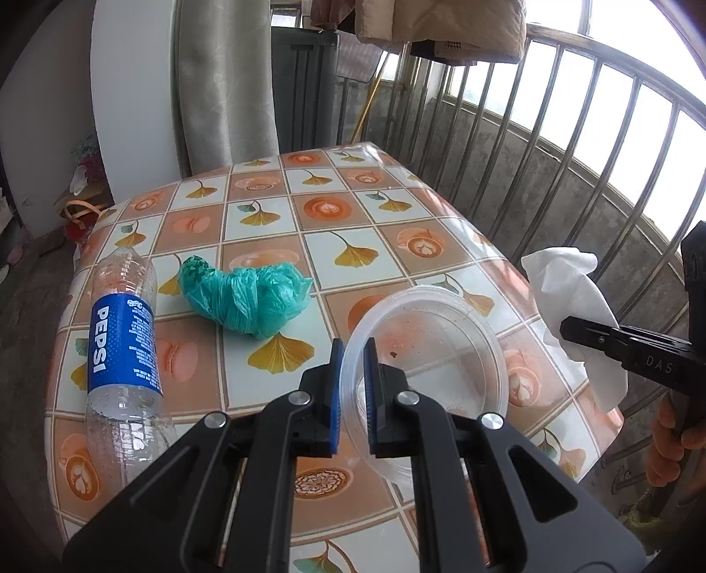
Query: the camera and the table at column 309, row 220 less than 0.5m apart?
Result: Yes
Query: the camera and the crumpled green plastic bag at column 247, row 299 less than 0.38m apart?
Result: Yes
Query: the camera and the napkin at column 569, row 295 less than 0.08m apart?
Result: No
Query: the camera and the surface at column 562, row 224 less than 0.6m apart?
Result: No
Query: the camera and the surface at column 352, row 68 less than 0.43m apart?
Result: No
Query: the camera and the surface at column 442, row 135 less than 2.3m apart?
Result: Yes
